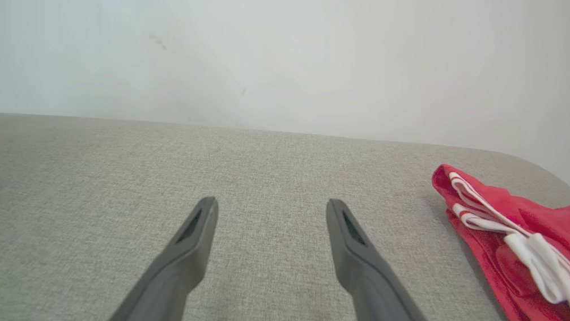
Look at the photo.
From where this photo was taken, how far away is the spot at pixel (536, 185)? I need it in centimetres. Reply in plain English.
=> The spot at pixel (536, 185) sits about 30.5 cm away.
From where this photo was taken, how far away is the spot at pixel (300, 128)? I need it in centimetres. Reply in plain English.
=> The spot at pixel (300, 128) sits about 58.9 cm away.
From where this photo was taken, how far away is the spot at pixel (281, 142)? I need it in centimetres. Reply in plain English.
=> The spot at pixel (281, 142) sits about 32.5 cm away.
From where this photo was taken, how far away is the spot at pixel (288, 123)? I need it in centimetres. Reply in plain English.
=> The spot at pixel (288, 123) sits about 58.4 cm away.
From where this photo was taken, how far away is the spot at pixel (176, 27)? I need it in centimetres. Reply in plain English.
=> The spot at pixel (176, 27) sits about 49.7 cm away.
